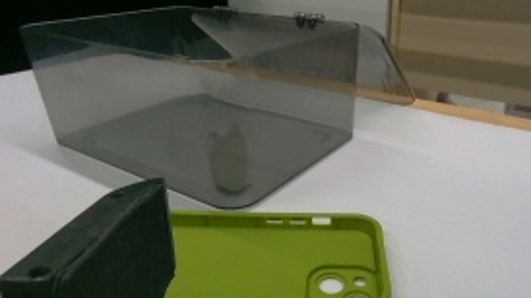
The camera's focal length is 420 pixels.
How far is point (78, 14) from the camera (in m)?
1.39
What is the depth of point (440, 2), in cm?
136.2
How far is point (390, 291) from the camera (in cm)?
19.3
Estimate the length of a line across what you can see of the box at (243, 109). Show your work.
Actual span ≈ 25.8 cm
Edge pixels: (41, 96), (354, 117)
Apparent span = sqrt((354 - 41)^2 + (117 - 96)^2) = 314 px
